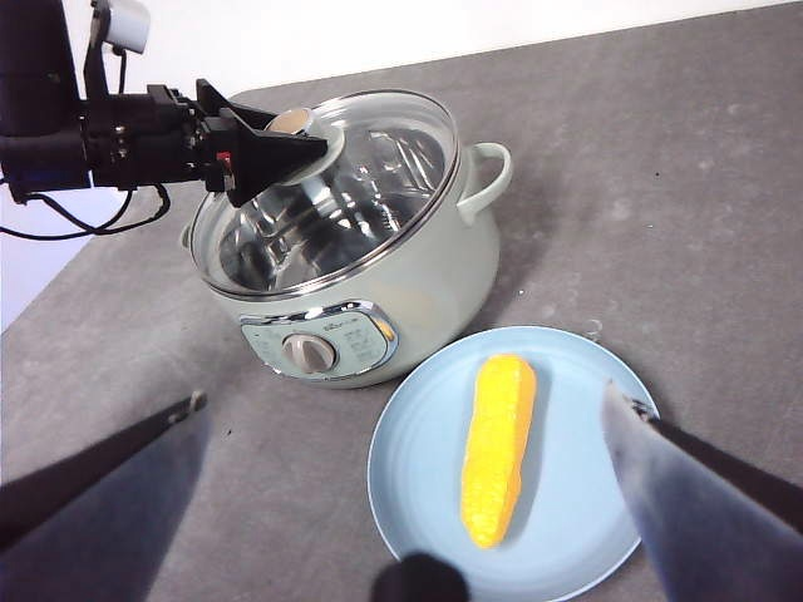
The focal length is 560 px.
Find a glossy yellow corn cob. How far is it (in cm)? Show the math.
Pixel: (506, 379)
Opposite edges: (480, 546), (510, 355)
Size in pixels = sqrt((510 - 480)^2 + (546 - 355)^2) = 193 px
Real size ≈ 12.8 cm
Depth = focal length * real size / size in pixels = 560 * 12.8 / 193 = 37.1 cm
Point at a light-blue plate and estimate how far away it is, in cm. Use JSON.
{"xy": [570, 536], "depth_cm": 34.5}
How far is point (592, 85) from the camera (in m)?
0.656
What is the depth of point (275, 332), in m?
0.412
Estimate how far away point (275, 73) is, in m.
1.007
